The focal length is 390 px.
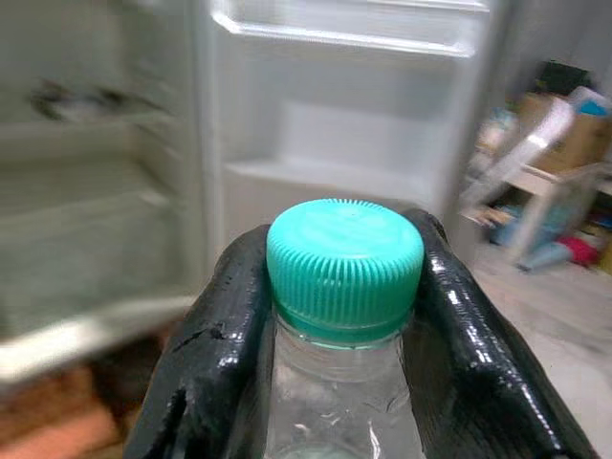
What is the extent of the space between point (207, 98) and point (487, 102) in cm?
39.5

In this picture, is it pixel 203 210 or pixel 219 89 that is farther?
pixel 203 210

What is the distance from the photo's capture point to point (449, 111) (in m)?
0.474

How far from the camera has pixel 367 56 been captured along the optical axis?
1.690ft

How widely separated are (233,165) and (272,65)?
163 millimetres

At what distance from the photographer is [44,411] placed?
31.10 inches

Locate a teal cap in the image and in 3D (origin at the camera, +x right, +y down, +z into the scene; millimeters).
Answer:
[344, 258], at (7, 6, 65)

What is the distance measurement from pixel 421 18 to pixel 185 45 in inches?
14.16

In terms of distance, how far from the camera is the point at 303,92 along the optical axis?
0.571 m

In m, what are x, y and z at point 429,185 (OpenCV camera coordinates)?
(0.172, -0.056, 0.526)

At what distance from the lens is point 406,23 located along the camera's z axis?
17.08 inches

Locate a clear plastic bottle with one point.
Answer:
(344, 402)

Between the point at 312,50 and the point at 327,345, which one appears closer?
the point at 327,345

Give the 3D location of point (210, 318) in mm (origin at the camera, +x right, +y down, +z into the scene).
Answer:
(-15, 15, 61)

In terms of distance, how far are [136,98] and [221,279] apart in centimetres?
90.2

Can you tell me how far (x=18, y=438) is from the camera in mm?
783

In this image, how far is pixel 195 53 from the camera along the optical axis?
591 mm

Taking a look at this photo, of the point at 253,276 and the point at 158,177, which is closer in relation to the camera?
the point at 253,276

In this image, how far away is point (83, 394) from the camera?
826mm
